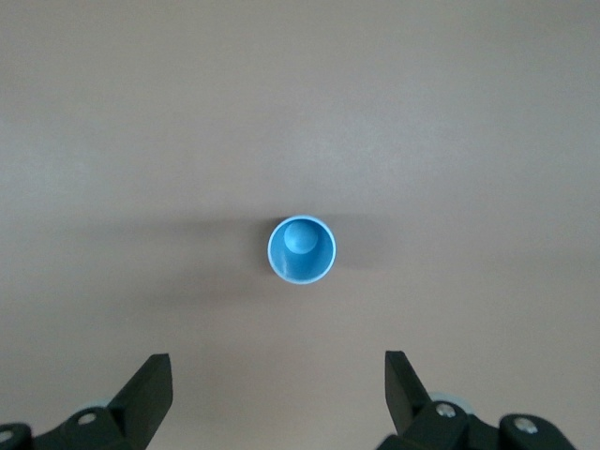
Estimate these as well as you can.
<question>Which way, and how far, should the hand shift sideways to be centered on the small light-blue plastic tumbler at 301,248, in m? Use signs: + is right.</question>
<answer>+0.013</answer>
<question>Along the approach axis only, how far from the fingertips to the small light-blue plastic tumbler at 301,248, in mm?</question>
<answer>349</answer>
